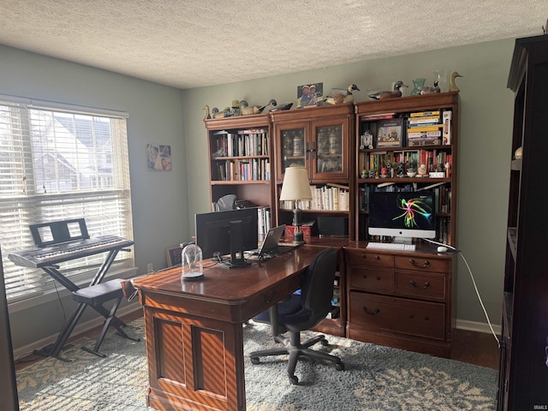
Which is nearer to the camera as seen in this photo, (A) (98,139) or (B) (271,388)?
(B) (271,388)

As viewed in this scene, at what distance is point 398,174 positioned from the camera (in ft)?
11.0

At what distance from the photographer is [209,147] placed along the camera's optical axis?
421 cm

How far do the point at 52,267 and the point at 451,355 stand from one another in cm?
323

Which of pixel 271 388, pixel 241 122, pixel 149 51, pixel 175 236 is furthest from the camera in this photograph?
pixel 175 236

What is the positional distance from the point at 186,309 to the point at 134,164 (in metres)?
2.40

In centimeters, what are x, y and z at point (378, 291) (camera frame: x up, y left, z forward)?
(-72, -87, 322)

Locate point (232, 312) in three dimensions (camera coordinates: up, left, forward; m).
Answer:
(-0.57, 0.22, 2.09)

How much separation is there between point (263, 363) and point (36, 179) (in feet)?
7.98

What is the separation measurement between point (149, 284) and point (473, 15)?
2768mm

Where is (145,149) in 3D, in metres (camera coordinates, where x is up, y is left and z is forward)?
(0.62, 1.42, 4.27)

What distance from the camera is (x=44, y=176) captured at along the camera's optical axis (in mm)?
3367

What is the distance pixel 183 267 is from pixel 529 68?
212 cm

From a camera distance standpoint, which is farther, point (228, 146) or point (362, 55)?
point (228, 146)

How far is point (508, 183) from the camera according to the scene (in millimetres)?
3246

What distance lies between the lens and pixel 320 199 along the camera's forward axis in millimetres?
3744

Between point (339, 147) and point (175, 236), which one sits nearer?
point (339, 147)

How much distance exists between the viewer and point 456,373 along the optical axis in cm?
273

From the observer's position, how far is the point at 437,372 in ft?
9.05

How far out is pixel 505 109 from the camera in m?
3.21

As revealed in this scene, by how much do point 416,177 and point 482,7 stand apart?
4.23ft

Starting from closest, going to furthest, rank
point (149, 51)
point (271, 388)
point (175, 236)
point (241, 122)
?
point (271, 388) → point (149, 51) → point (241, 122) → point (175, 236)

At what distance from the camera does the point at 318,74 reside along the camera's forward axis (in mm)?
3932
